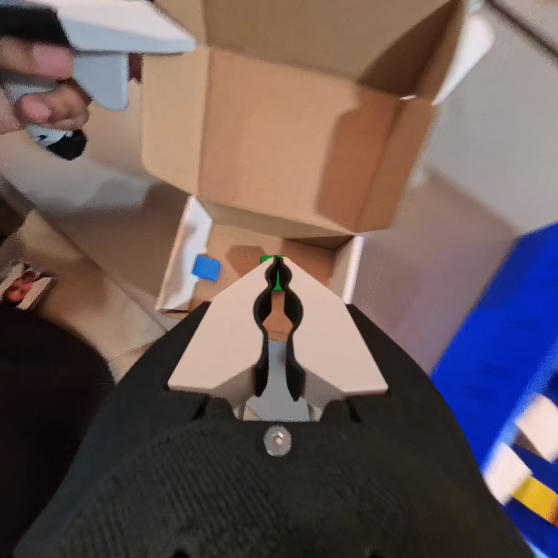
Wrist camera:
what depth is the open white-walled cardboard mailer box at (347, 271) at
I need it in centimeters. About 20.9 cm.
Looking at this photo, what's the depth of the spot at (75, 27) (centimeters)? The depth is 11.8 cm.
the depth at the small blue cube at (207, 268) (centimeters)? Roughly 22.9 cm.
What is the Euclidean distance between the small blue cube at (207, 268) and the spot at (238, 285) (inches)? 5.3 in
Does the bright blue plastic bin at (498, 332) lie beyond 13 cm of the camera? Yes.
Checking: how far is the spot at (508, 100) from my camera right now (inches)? It's 11.8 in away.
